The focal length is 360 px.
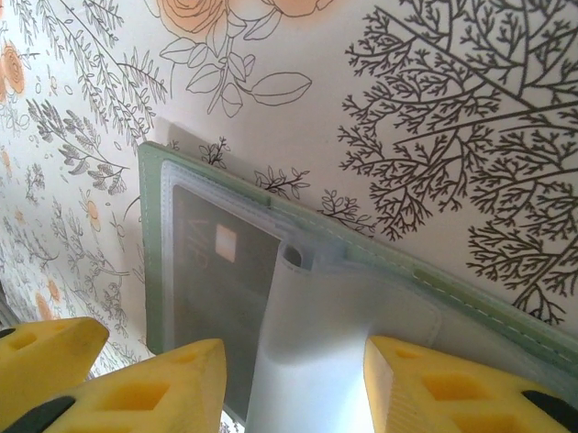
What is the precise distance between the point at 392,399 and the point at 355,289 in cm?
2.6

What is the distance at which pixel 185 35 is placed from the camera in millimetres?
113

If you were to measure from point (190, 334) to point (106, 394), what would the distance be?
8.3 cm

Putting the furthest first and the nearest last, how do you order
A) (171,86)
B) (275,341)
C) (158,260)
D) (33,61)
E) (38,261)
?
(38,261), (33,61), (158,260), (171,86), (275,341)

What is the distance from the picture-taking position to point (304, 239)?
3.70 inches

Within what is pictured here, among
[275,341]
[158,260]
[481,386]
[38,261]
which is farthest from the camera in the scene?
[38,261]

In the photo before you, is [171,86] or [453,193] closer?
[453,193]

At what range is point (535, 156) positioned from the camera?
0.210 feet

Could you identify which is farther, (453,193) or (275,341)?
(275,341)

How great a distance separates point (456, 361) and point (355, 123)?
57 mm

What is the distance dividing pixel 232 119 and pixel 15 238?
0.314 m

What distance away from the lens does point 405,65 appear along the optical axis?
0.243 feet

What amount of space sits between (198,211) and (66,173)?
0.429ft

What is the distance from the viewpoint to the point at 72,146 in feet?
0.621

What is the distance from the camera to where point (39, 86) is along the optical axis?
0.642 feet

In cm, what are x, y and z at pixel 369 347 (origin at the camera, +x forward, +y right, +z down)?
(8.7, 2.0, 3.2)

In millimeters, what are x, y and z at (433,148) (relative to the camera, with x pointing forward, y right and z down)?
(75, 30, -14)

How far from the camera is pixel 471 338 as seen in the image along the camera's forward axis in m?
0.076

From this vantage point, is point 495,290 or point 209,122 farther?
point 209,122

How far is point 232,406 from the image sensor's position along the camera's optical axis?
14.2cm

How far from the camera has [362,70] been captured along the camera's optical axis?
80 millimetres

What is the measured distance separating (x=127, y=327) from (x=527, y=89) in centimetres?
21.8

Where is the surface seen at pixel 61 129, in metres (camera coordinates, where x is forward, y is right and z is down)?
(0.193, -0.124, -0.047)
